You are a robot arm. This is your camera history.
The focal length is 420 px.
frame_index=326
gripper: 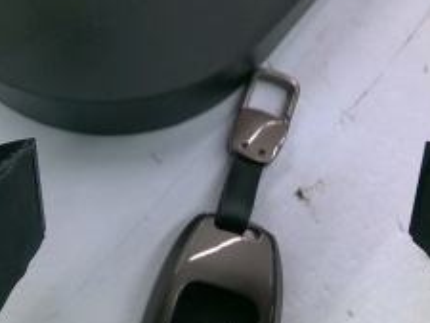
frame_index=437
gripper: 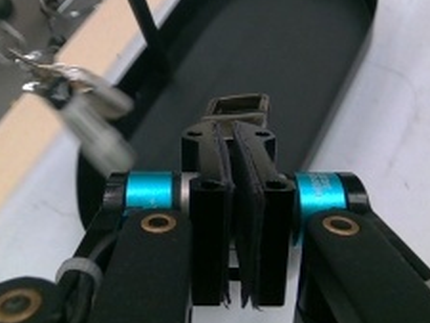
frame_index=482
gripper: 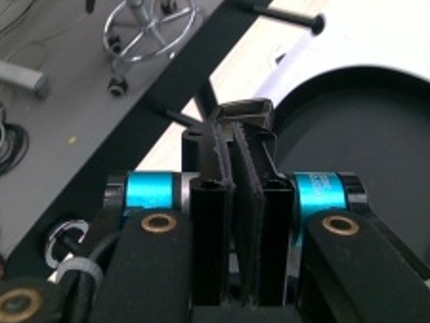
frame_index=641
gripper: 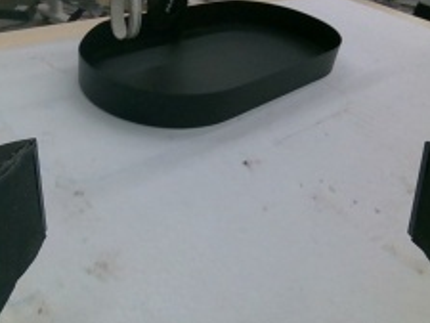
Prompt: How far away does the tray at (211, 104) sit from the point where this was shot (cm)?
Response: 30.6

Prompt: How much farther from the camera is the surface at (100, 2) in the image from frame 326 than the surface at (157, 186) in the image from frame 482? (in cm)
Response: 9.3

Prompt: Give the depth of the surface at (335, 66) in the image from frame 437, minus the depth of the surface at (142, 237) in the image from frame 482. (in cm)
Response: 24.9

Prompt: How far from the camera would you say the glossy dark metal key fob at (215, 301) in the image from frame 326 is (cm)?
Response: 12.8

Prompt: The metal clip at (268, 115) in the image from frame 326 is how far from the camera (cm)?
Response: 16.5

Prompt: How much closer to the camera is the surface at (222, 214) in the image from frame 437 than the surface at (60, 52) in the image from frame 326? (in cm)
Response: 8.5

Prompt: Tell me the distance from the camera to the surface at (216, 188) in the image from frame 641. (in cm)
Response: 26.3

